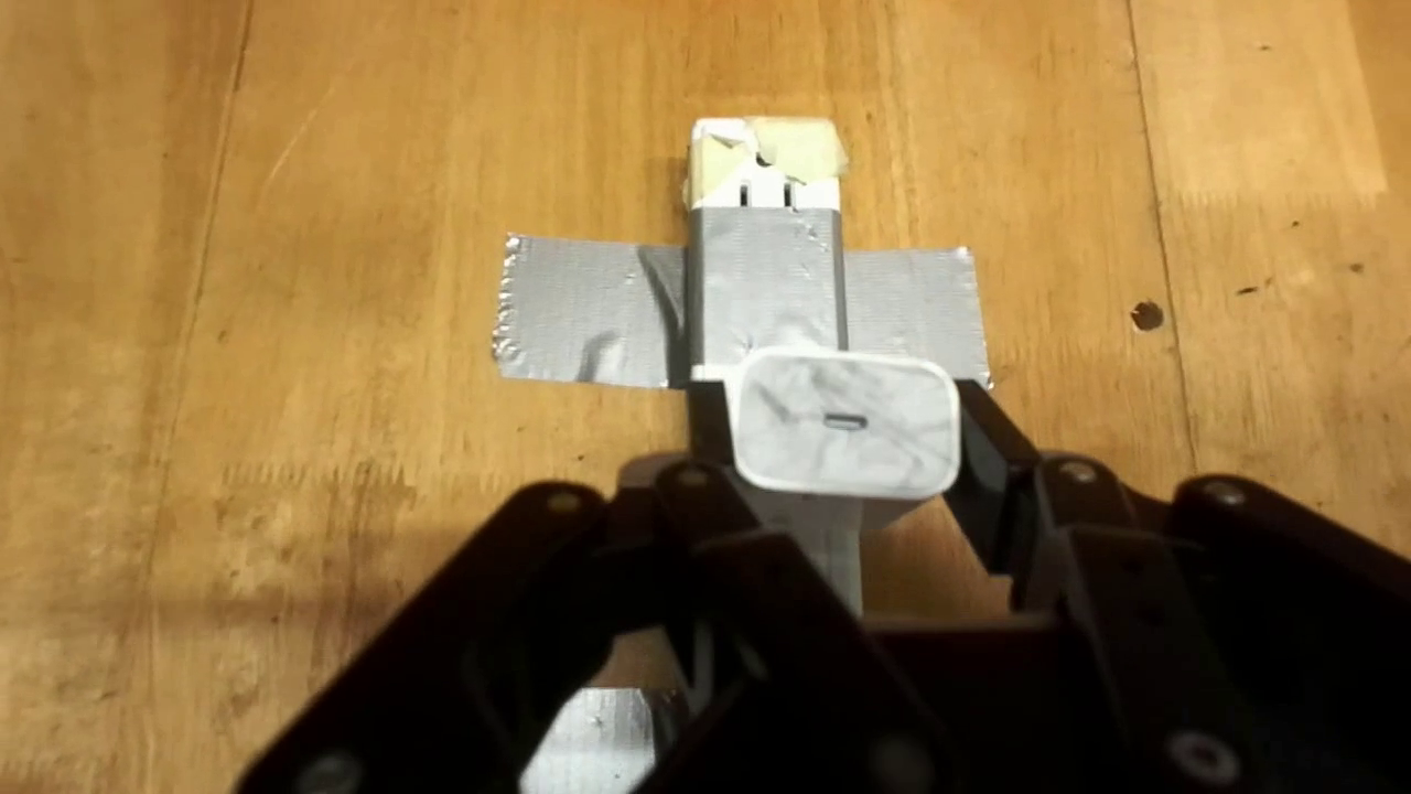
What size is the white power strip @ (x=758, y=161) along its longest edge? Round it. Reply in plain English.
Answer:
I'd say 0.05 metres.
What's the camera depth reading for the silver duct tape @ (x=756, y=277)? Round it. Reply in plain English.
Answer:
0.24 metres from the camera.
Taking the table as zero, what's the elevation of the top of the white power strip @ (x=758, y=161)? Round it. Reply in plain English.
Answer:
Its top is 0.03 metres up.
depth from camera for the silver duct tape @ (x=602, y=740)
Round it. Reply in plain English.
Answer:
Depth: 0.23 metres.
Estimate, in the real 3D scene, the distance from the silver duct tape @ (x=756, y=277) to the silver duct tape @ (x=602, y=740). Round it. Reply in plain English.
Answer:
My estimate is 0.14 metres.
